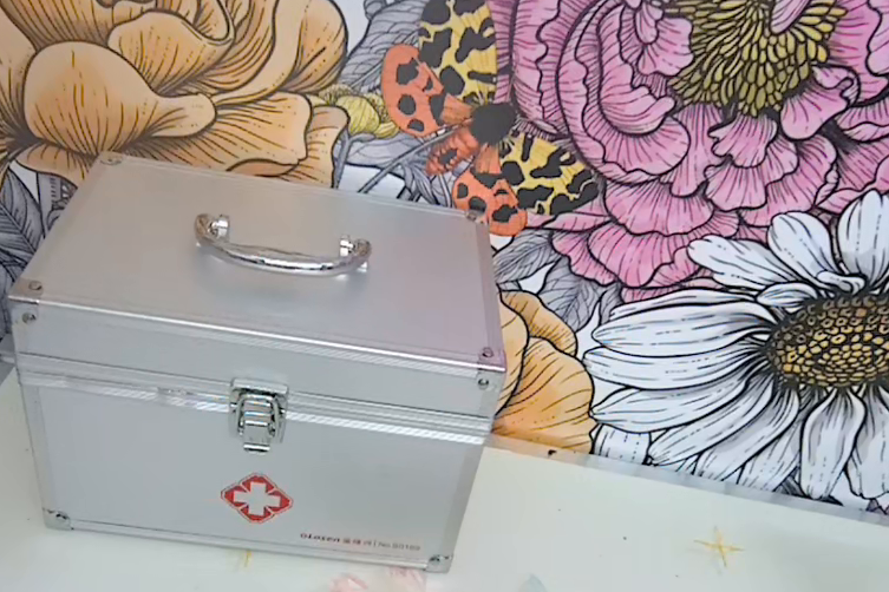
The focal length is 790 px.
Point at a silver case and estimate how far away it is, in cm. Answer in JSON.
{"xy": [155, 333], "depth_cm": 40.0}
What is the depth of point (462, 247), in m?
0.49
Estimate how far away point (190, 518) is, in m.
0.48
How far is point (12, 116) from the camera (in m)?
0.52
